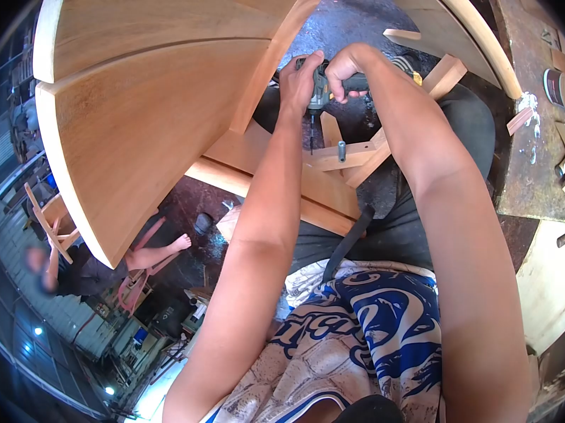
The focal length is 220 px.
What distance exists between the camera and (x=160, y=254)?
63.69 inches

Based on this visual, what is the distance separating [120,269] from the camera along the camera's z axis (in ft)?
3.816

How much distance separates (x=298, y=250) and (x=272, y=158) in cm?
23.8

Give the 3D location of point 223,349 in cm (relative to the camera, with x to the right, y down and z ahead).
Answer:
(-5.9, 13.6, 17.7)

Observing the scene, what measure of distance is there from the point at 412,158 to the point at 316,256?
0.308 metres

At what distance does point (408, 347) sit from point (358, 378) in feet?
0.182

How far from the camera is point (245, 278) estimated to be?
0.221 meters

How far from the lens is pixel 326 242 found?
43.6 cm

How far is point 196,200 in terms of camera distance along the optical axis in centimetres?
150.3

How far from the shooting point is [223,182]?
1.107ft

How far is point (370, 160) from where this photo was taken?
438mm

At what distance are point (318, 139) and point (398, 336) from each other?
2.760 ft

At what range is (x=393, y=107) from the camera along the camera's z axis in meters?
0.195

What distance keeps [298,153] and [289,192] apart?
7.8 centimetres

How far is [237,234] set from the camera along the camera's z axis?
10.28 inches

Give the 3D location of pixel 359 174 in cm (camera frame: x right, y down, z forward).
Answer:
(17.6, -8.6, 47.4)

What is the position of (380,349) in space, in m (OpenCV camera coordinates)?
(0.094, 0.132, 0.161)
